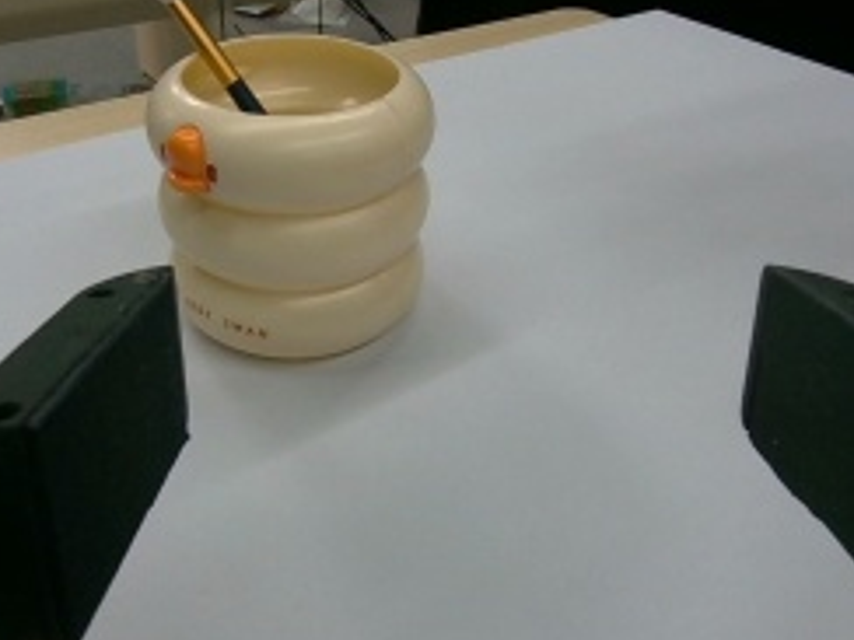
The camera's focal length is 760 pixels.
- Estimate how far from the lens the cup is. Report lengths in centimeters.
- 24.6 centimeters or so.
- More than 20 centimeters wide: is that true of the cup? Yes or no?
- no
